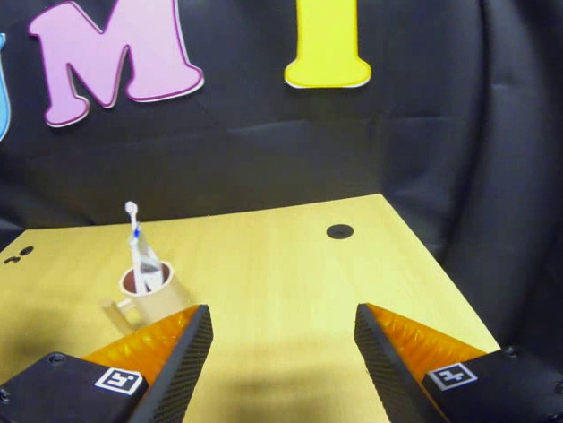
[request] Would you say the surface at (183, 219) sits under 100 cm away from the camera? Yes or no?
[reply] yes
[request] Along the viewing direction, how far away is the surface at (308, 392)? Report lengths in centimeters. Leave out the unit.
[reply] 26.0
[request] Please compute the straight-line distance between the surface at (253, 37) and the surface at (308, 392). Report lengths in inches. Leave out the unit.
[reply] 24.2
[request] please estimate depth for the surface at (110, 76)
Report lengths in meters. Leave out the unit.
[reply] 0.430
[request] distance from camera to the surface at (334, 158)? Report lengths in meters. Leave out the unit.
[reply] 0.612
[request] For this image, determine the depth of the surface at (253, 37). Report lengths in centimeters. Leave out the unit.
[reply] 43.0
